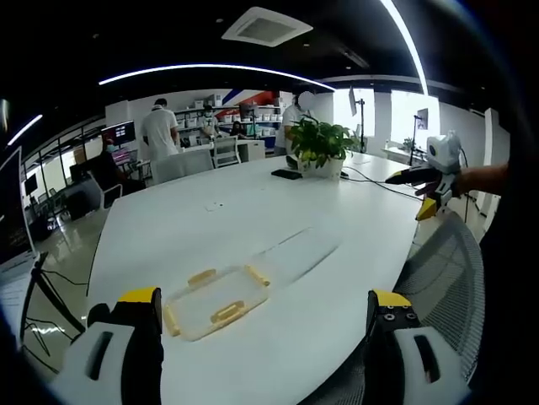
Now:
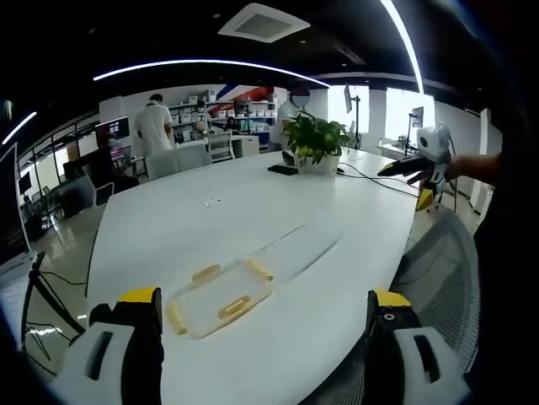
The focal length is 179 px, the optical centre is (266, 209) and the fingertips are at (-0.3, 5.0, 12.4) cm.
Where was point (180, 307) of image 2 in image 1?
[175, 310]
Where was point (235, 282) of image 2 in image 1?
[231, 286]
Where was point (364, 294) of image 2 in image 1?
[364, 295]
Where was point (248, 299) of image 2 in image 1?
[241, 305]
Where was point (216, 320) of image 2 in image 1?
[208, 323]
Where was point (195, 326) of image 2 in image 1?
[188, 329]
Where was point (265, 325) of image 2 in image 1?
[259, 330]
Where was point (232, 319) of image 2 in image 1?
[225, 323]
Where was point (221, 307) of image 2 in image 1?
[215, 311]
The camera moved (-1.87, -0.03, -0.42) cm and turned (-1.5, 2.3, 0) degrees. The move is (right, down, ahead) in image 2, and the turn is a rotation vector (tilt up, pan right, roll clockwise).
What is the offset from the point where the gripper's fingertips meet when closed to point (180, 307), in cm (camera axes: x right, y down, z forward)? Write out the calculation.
In image 1: (175, 310)
Lens distortion: too large to triangulate
Estimated depth ≈ 25.6 cm
Right of the camera ≈ -15.3 cm
Down from the camera ≈ 17.6 cm
From the fingertips = (right, down, depth) − fingertips = (-15.3, 17.6, 25.6) − (-0.3, 5.0, 12.4) = (-15.0, 12.6, 13.2) cm
Is that point where the fingertips would close? no
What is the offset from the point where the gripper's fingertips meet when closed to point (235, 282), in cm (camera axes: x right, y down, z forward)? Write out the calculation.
In image 1: (231, 286)
Lens distortion: too large to triangulate
Estimated depth ≈ 32.0 cm
Right of the camera ≈ -6.0 cm
Down from the camera ≈ 14.0 cm
From the fingertips = (right, down, depth) − fingertips = (-6.0, 14.0, 32.0) − (-0.3, 5.0, 12.4) = (-5.7, 9.0, 19.6) cm
Is that point where the fingertips would close? no
